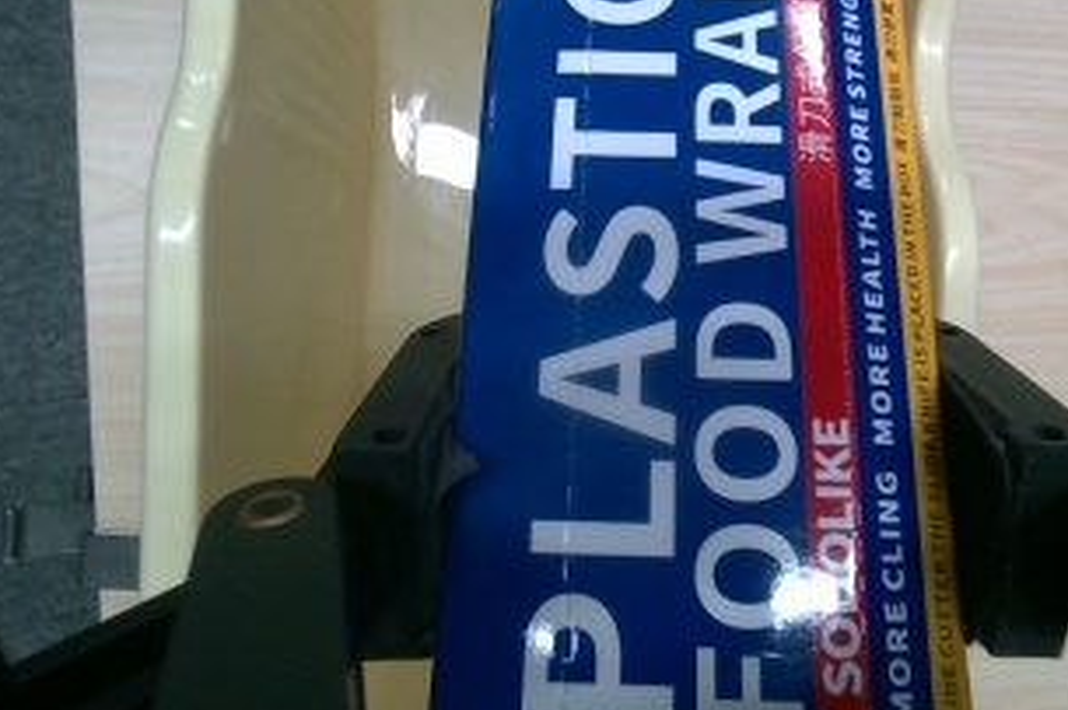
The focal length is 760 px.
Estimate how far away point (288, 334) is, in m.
0.195
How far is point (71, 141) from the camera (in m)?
0.907
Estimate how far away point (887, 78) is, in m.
0.099
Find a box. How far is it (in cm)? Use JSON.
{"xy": [702, 582], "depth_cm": 7.9}
